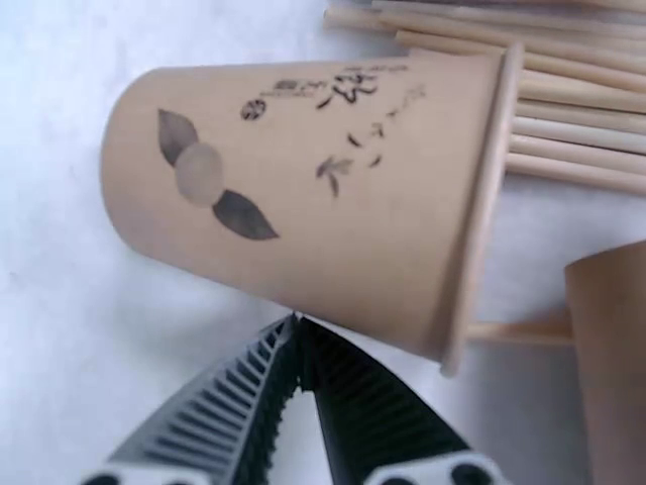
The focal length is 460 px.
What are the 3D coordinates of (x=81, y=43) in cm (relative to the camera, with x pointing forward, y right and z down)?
(14.9, -7.5, -6.2)

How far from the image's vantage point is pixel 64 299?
14.2 cm

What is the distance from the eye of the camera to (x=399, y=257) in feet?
0.277

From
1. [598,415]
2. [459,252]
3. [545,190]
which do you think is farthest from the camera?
[545,190]

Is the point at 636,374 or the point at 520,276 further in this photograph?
the point at 520,276

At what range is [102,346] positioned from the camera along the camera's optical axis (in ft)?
0.460

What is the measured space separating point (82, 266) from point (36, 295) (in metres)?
0.017

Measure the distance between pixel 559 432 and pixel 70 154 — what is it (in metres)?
0.167

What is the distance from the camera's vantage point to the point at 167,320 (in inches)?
5.48

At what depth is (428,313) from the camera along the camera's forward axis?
0.086 metres

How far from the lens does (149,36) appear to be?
0.147m

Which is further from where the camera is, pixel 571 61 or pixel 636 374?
pixel 571 61

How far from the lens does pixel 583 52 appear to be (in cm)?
13.4

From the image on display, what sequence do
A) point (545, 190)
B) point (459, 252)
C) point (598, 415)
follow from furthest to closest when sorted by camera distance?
1. point (545, 190)
2. point (598, 415)
3. point (459, 252)

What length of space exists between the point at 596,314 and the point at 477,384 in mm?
38

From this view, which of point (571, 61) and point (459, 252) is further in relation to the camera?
point (571, 61)

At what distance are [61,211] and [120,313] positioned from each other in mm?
38

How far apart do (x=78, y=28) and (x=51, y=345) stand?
10.1 centimetres

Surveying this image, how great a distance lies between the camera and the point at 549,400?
129mm

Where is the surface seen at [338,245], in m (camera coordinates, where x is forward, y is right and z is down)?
(0.089, 0.005, 0.002)

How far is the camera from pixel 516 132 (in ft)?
0.441

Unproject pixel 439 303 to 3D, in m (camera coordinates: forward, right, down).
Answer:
(0.084, 0.023, 0.012)
